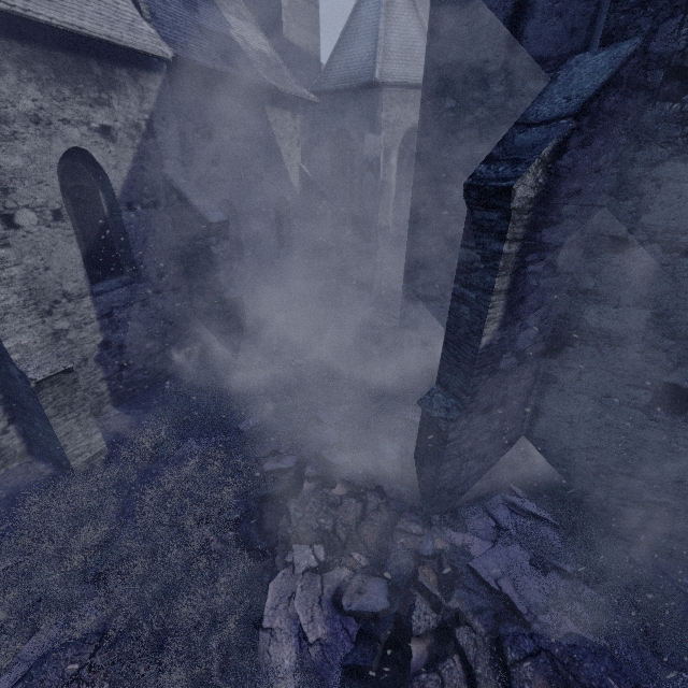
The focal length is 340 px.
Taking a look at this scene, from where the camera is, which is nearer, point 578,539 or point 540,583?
point 540,583

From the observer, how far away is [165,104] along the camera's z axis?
7.72 meters

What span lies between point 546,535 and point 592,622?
1129 mm

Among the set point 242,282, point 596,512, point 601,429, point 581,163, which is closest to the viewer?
point 581,163

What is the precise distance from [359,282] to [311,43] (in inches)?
503

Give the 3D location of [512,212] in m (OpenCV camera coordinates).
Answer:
(1.64, -1.28, 3.35)

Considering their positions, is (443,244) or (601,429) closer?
(601,429)

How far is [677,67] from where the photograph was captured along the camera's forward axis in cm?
321

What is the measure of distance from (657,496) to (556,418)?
1689mm

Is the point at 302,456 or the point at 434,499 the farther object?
the point at 302,456

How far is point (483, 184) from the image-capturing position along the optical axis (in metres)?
3.52

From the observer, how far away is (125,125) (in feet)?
23.2

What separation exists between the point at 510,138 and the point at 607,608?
5684mm

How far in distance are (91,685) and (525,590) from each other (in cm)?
504

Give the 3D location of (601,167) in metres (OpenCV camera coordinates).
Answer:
(2.66, -1.83, 3.55)

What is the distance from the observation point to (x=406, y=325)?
8078 millimetres

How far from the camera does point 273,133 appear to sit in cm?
1155

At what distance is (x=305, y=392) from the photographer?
8.06 m

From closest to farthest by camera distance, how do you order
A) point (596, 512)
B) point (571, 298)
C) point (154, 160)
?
point (571, 298), point (596, 512), point (154, 160)

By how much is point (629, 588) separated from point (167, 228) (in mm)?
10818

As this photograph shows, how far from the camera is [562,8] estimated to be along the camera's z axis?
503 centimetres

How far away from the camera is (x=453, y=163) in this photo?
6.40 meters

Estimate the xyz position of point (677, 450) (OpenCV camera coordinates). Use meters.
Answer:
(4.38, 1.40, 4.51)
